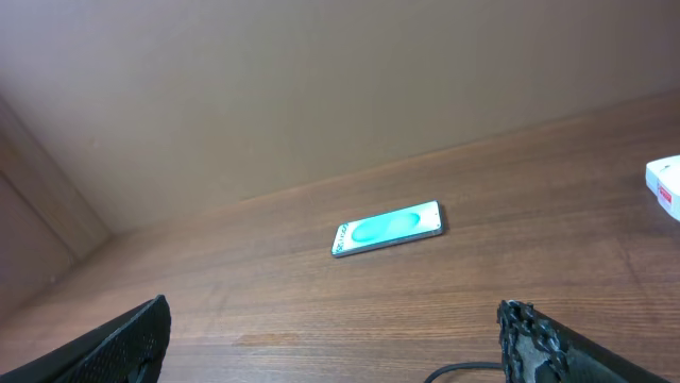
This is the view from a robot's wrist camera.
Question: Tell me: the spot at (x=521, y=28) or the spot at (x=502, y=293), which is nearer the camera?
A. the spot at (x=521, y=28)
B. the spot at (x=502, y=293)
Answer: B

Question: Between the spot at (x=513, y=211) and the spot at (x=514, y=244), how far is it?
A. 5.7 cm
B. 11.7 cm
Answer: A

Question: Nearer to camera: the spot at (x=69, y=336), or the spot at (x=513, y=211)?
A. the spot at (x=69, y=336)
B. the spot at (x=513, y=211)
Answer: B

Question: please estimate depth for the spot at (x=514, y=244)
A. 12.0 cm
B. 34.5 cm
C. 20.3 cm
Answer: B

Question: What is the distance between the camera and the spot at (x=115, y=52)?
A. 140.5 cm
B. 605.0 cm
C. 291.5 cm
D. 67.7 cm
Answer: D

Question: Camera distance of the spot at (x=98, y=190)?
A. 90.4 cm
B. 172.0 cm
C. 327.5 cm
D. 623.6 cm
Answer: A

